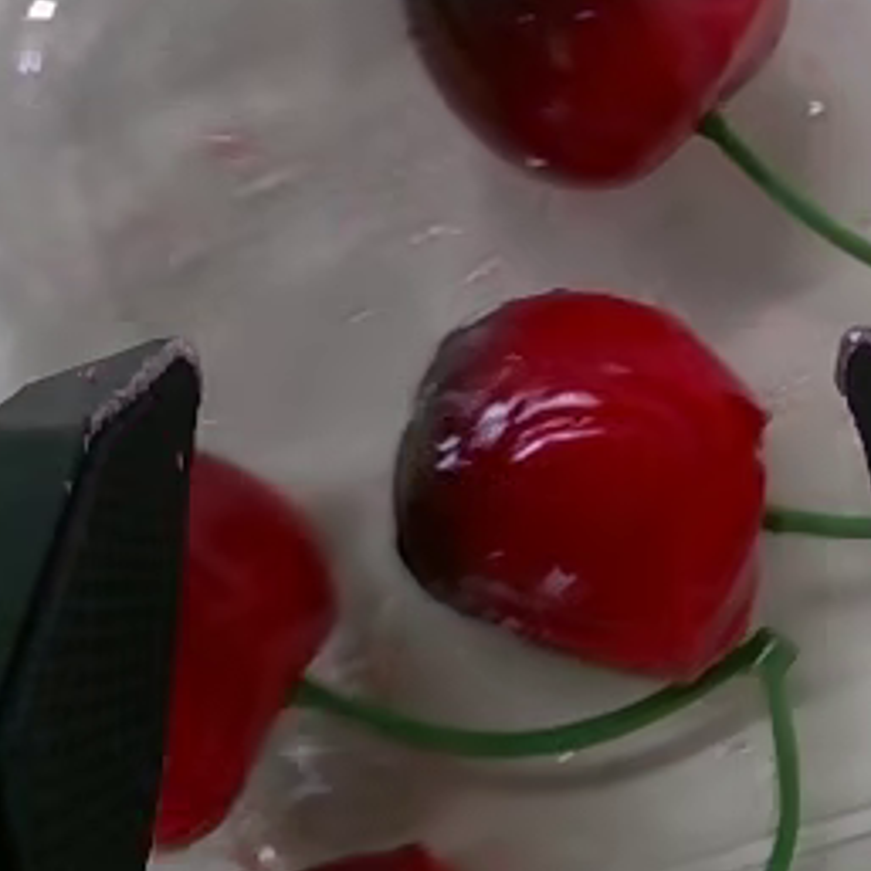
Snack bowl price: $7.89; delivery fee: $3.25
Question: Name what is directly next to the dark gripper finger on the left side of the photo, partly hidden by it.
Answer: A red cherry

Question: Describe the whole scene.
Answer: Several shiny red cherries, some with green stems, lie on a pale, glossy surface with small glints of light. One is fully in view near the middle, while others are cut off by the edges or partly hidden. Dark gripper fingers reach in from the left and right sides.

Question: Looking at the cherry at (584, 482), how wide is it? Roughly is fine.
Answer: 3 centimetres

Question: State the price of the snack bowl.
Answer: $7.89

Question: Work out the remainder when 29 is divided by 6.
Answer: The remainder is 5, since 6 times 4 is 24 and 29 minus 24 is 5.

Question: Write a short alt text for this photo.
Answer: Close-up of glossy fruit on a pale, shiny surface between the tips of a dark gripper.

